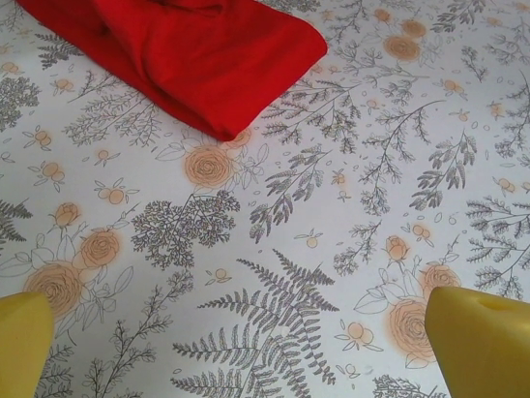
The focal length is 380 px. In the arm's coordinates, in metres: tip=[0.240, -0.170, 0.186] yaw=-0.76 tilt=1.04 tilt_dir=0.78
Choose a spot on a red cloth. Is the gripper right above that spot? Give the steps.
Red cloth: pixel (212, 54)
Spot straight below the gripper: (224, 374)
Offset right in the picture ≈ -0.013 m
Offset up in the picture ≈ 0.254 m
Picture right, in the arm's axes = (cos(yaw), sin(yaw)) = (cos(-0.76), sin(-0.76)) = (0.725, -0.689)
Picture up, in the arm's axes = (-sin(yaw), cos(yaw)) = (0.689, 0.725)
Move = offset right · picture right + offset up · picture up = -0.013 · (0.725, -0.689) + 0.254 · (0.689, 0.725) = (0.166, 0.193) m
Goal = tip + move = (0.240, -0.170) + (0.166, 0.193) = (0.406, 0.023) m
Distance to move = √(0.166² + 0.193²) = 0.255 m
Lined up (within 0.02 m)? 0.255 ≥ 0.02, so no
